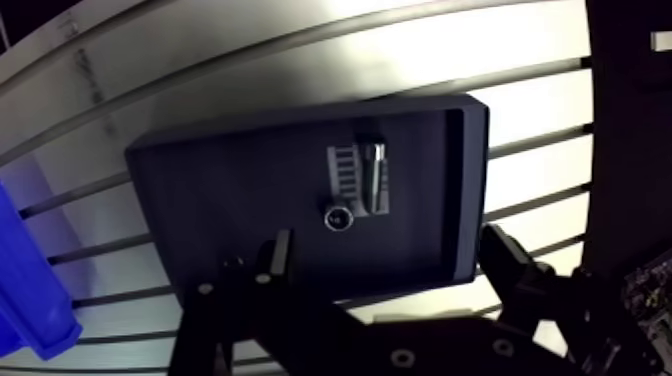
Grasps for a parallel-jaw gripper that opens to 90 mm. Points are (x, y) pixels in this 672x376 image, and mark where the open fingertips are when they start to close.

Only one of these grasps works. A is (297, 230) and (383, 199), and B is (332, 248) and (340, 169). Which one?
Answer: B

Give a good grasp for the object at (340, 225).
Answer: [[307, 214], [367, 208]]

